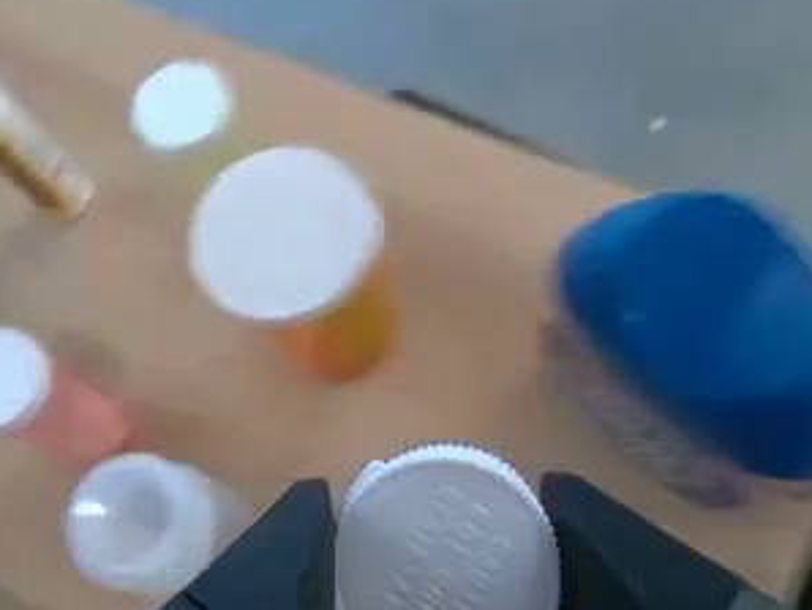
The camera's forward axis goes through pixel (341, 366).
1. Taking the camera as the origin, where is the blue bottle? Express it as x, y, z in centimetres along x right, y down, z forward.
(6.3, -0.5, 16.2)
